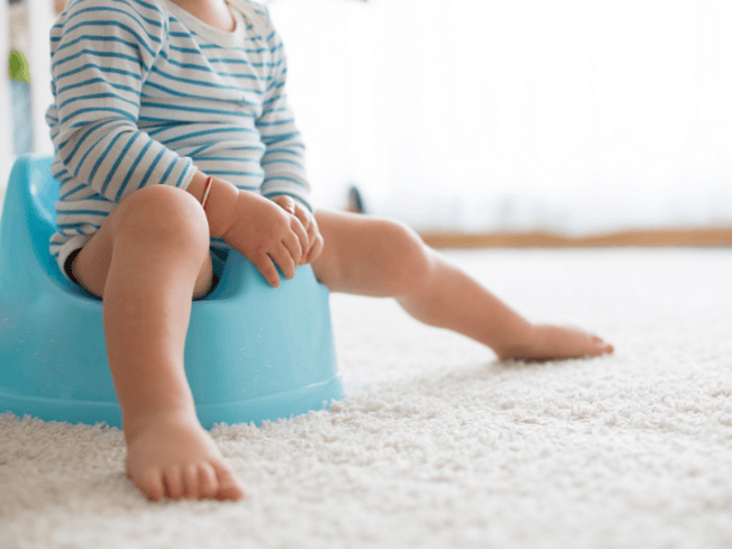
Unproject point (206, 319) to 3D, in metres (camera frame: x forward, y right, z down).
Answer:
(0.57, -0.14, 0.04)

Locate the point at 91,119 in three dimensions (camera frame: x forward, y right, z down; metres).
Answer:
(0.60, -0.26, -0.15)

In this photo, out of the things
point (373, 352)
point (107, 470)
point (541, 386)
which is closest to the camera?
point (107, 470)

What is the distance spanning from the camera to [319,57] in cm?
255

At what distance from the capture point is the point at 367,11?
8.20ft

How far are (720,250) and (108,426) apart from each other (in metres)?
2.03

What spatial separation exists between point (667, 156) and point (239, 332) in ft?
6.41

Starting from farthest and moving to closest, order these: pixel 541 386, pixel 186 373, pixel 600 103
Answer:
pixel 600 103
pixel 541 386
pixel 186 373

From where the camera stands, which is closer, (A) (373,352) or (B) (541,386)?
(B) (541,386)

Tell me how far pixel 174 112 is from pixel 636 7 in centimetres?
193

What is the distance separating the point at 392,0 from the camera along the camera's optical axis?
2443mm

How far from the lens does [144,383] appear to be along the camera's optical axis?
47 centimetres

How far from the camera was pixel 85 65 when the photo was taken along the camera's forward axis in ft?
2.02

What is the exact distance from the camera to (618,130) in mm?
2174

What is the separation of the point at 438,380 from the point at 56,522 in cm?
44

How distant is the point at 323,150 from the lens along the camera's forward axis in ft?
8.57

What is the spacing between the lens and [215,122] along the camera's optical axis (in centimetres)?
71

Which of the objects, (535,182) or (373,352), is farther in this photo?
(535,182)

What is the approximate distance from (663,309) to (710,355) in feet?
1.20

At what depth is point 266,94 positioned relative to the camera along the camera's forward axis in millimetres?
803

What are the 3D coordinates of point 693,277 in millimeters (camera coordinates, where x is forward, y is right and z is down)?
(1492, 768, 8)

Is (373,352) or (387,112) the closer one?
(373,352)

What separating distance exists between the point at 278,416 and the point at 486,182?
1899 mm
